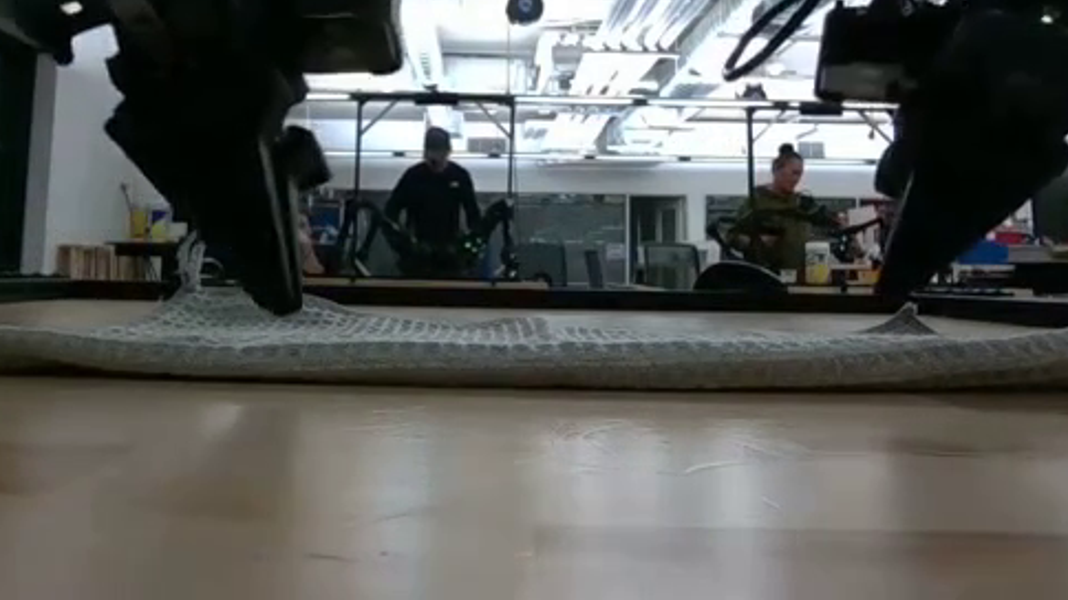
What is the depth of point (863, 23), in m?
0.328
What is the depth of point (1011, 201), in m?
0.304
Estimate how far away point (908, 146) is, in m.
0.323
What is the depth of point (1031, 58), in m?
0.253
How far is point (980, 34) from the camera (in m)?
0.261
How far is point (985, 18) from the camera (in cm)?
26.2
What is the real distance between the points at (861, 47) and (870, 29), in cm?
1.8
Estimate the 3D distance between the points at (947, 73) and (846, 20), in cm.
4.9
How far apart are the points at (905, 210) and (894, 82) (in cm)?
7.1
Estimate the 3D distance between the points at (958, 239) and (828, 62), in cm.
9.9
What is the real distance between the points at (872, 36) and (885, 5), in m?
0.014
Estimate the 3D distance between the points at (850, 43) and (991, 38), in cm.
8.5
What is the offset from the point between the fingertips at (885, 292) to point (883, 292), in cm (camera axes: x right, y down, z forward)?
-0.3, 0.0, -0.3
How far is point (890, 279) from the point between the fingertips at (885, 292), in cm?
0.8
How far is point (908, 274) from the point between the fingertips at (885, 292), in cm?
1.3
